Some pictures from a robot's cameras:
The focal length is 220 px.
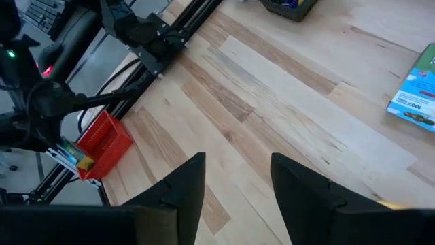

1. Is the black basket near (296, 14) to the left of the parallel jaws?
No
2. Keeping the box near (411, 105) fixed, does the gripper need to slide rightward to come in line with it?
Yes
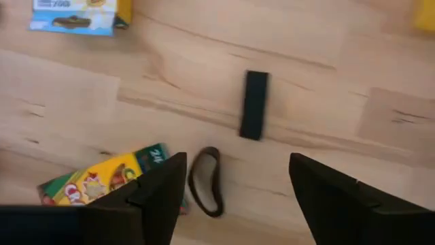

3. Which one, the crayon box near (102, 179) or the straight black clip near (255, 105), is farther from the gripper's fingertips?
The crayon box
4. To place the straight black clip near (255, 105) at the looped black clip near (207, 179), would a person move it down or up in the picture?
Down
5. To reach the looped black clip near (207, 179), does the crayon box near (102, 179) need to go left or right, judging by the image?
Right
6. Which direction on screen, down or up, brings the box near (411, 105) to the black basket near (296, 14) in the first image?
Up
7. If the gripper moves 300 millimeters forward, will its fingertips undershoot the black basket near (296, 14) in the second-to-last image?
Yes
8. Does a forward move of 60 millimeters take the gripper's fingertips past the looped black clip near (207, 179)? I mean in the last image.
No
